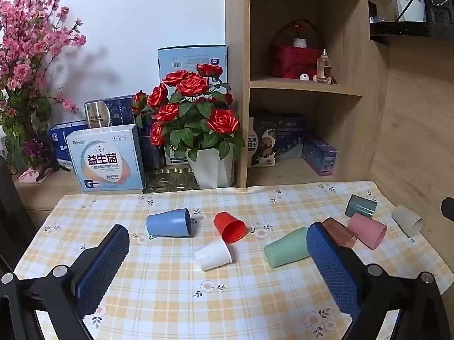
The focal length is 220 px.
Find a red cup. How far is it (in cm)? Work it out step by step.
Pixel: (230, 228)
Opposite edges: (222, 211), (238, 240)
Span in the image = √((238 - 222)² + (240 - 211)²) = 33 px
Physical span ≈ 8.5 cm
Depth = focal length · physical span / span in the image = 220 · 8.5 / 33 = 56.7 cm
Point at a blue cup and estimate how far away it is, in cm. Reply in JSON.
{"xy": [173, 223], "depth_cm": 52.4}
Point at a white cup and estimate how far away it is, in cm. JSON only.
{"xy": [213, 255], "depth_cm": 42.7}
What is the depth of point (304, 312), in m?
0.327
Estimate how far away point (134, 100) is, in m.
0.662
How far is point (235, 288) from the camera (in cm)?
39.9
